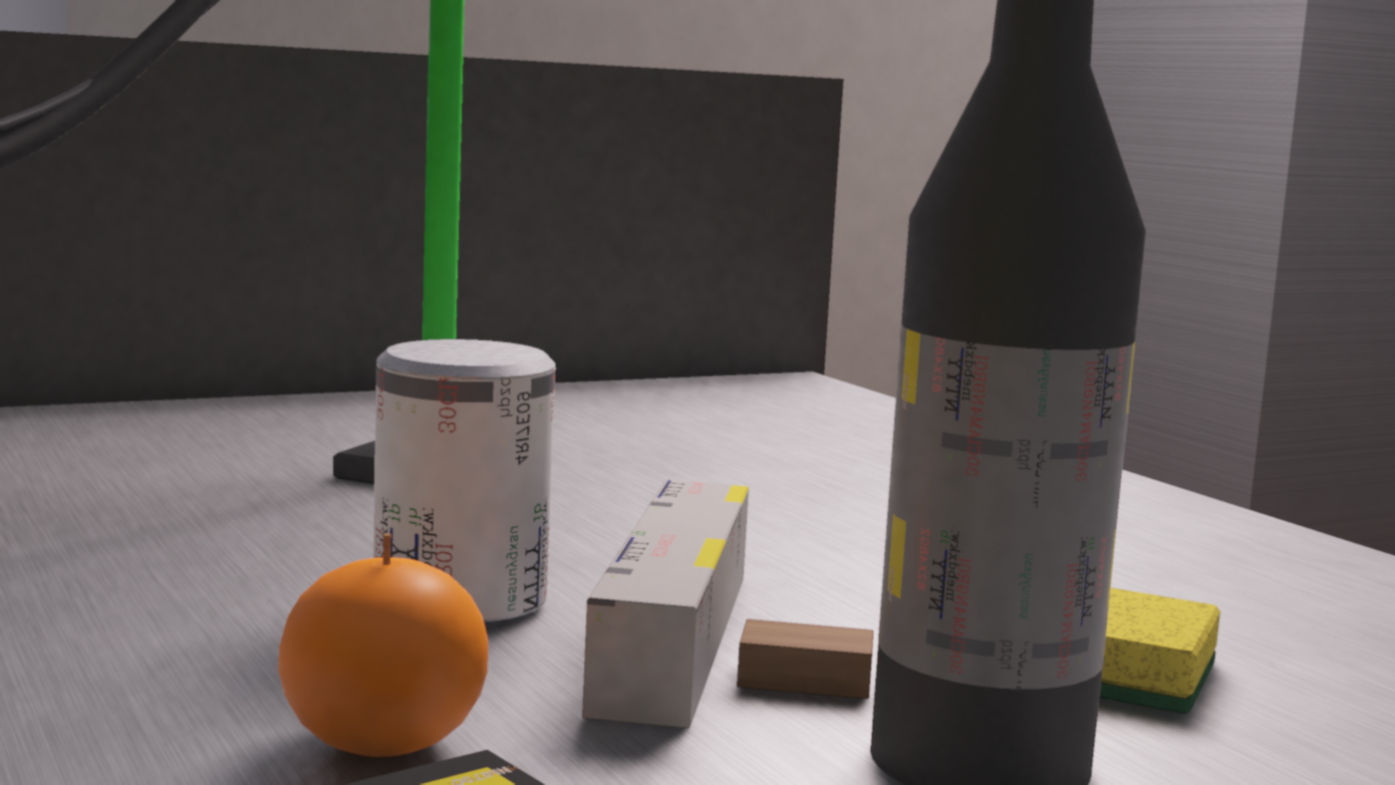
Tell me how far into the scene the can at <467, 467> sits, measured from the camera. A rough figure will do.
Somewhere near 673 mm.
Checking: how far is the block at <805, 658> from my camera right now? A rough figure will do.
633 mm, roughly.
Give me the depth of the box at <665, 606>. A rough figure will do.
It's 587 mm away.
What's the range from the camera to the point at <1158, 50>? A rough figure will do.
About 2359 mm from the camera.
What's the z-distance of the point at <168, 709> from the camera? A rough figure will do.
Approximately 588 mm.
